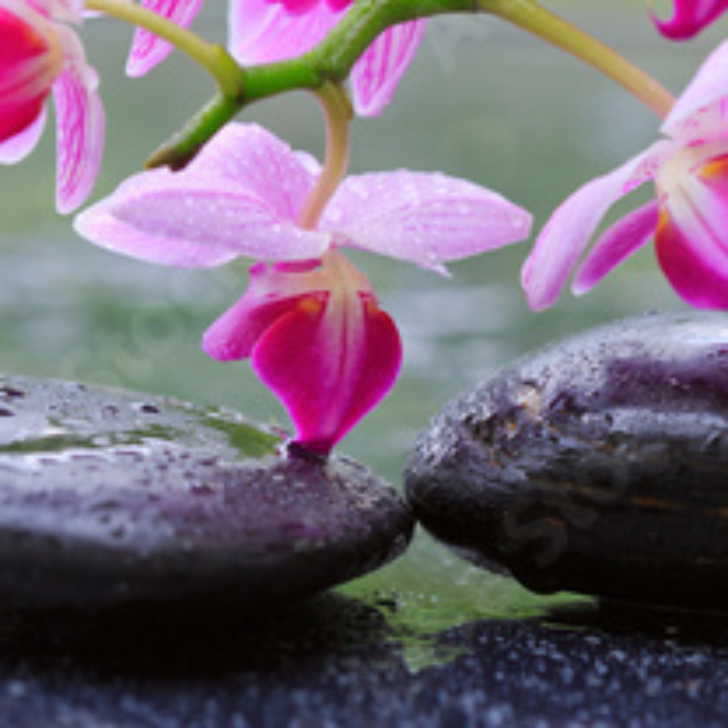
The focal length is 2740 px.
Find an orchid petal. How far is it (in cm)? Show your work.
Position in the image: (194, 222)
Endpoints: (85, 211), (330, 236)
Span in the image = sqrt((330 - 85)**2 + (236 - 211)**2) = 246 px
Physical span ~ 2.2 cm
Depth = focal length * physical span / span in the image = 2740 * 2.2 / 246 = 24.5 cm
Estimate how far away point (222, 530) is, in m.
0.24
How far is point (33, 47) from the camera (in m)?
0.23
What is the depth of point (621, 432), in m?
0.26
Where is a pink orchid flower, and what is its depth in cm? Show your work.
Position in the image: (302, 264)
Endpoints: (85, 211), (526, 236)
Span in the image = sqrt((526 - 85)**2 + (236 - 211)**2) = 442 px
Physical span ~ 4.0 cm
Depth = focal length * physical span / span in the image = 2740 * 4.0 / 442 = 24.8 cm
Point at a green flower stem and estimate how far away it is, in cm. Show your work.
Position in the image: (334, 155)
Endpoints: (313, 229), (341, 85)
Span in the image = sqrt((341 - 313)**2 + (229 - 85)**2) = 147 px
Physical span ~ 1.3 cm
Depth = focal length * physical span / span in the image = 2740 * 1.3 / 147 = 24.2 cm
